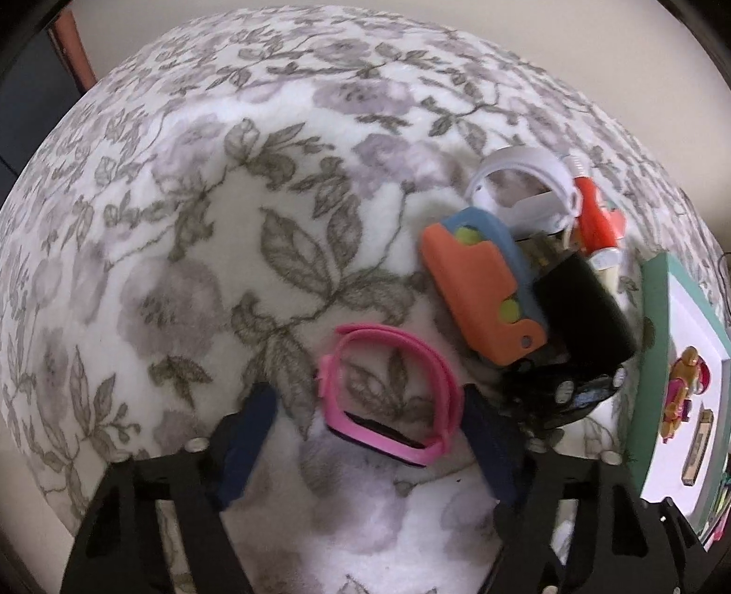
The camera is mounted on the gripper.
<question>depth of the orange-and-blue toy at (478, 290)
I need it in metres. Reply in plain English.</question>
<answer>The estimated depth of the orange-and-blue toy at (478, 290) from the camera is 0.114 metres.</answer>
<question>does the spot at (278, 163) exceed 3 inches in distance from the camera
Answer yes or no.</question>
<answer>yes</answer>
